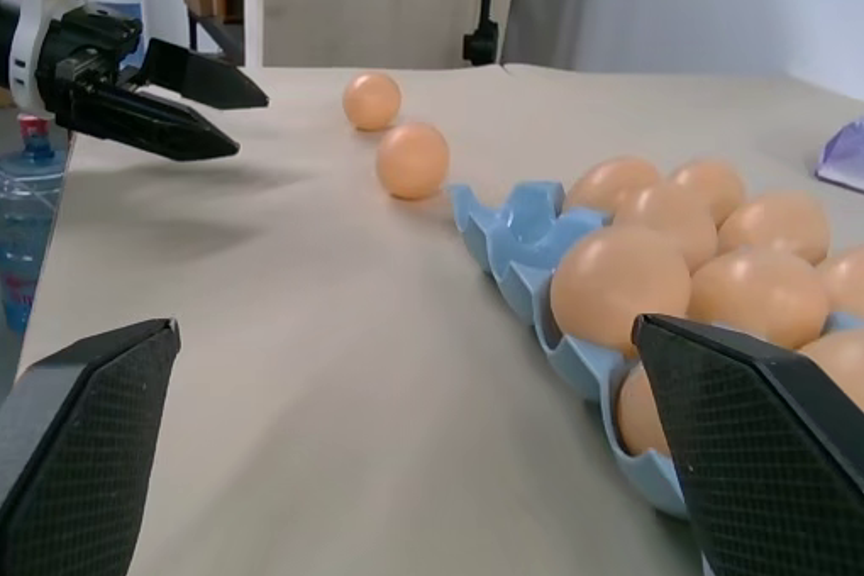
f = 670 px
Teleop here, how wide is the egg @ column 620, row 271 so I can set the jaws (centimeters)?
4.0
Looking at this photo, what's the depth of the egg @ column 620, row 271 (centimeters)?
20.4
